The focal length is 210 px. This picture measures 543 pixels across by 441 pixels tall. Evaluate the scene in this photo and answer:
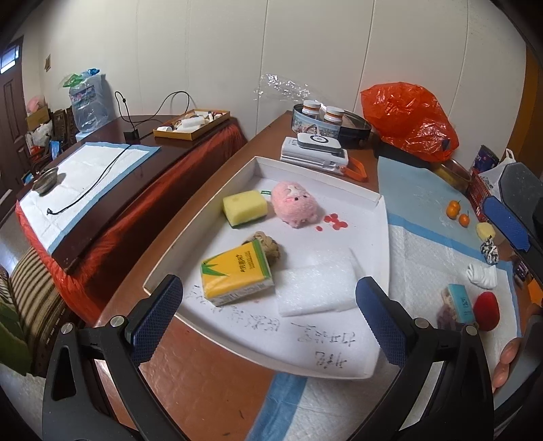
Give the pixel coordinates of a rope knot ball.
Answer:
(270, 245)

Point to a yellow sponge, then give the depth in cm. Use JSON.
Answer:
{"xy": [245, 206], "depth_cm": 29.6}

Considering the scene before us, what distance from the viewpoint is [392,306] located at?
0.247ft

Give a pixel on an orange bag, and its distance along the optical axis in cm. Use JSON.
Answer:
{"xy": [407, 119], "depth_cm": 43.5}

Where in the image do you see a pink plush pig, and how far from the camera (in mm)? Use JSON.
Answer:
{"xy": [296, 207], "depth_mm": 295}

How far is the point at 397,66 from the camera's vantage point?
48.9 cm

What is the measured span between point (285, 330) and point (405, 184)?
47.3 cm

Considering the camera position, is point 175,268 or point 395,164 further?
point 395,164

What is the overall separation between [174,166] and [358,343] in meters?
0.616

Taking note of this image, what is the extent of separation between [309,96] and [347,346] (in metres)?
0.707

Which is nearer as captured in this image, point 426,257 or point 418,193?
point 426,257

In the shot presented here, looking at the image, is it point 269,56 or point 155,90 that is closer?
point 269,56

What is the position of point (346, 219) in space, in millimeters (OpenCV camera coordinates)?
(130, -3, 337)

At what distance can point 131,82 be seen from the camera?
32.83 inches

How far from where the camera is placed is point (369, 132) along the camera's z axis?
54.2 centimetres

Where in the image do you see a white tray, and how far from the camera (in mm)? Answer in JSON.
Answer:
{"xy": [382, 217], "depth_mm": 306}

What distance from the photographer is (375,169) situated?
19.22 inches

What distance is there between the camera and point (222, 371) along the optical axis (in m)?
0.168

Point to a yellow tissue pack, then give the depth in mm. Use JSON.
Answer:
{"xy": [236, 274], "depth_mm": 208}

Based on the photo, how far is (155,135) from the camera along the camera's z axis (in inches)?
27.27

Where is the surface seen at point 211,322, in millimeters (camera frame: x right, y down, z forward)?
(-63, 110, 204)

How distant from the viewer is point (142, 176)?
1.657 ft
